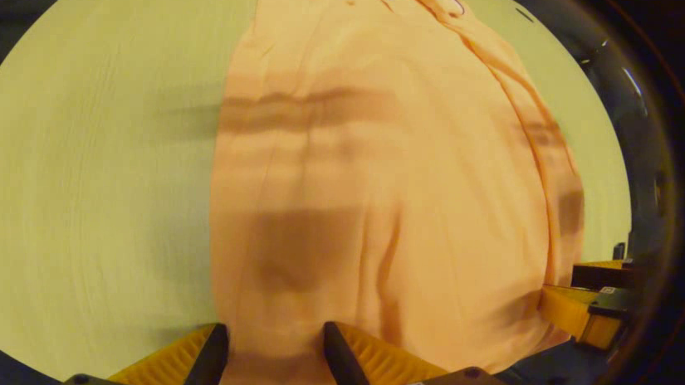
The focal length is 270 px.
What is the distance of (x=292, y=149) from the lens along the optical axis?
130mm

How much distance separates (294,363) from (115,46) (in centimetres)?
30.0

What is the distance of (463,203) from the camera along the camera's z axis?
149 millimetres

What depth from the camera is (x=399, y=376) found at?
0.076 m

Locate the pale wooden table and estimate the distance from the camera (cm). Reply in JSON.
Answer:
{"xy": [93, 182], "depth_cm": 10.3}

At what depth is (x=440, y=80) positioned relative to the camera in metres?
0.166

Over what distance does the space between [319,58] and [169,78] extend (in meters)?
0.097

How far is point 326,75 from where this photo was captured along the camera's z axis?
0.144 m

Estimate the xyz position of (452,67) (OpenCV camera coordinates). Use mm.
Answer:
(94, -110, 176)

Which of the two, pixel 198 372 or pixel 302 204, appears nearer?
pixel 198 372

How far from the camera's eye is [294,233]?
0.403 ft

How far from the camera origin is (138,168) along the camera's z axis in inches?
4.41

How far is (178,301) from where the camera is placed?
0.331 ft

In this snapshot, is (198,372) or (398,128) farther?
(398,128)

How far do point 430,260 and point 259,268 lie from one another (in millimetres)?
91

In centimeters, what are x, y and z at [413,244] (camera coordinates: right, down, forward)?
(3.9, 3.0, 13.6)

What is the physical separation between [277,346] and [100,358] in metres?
0.115

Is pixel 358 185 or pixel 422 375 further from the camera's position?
pixel 358 185

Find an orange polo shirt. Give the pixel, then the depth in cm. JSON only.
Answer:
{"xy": [375, 173], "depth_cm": 13.6}
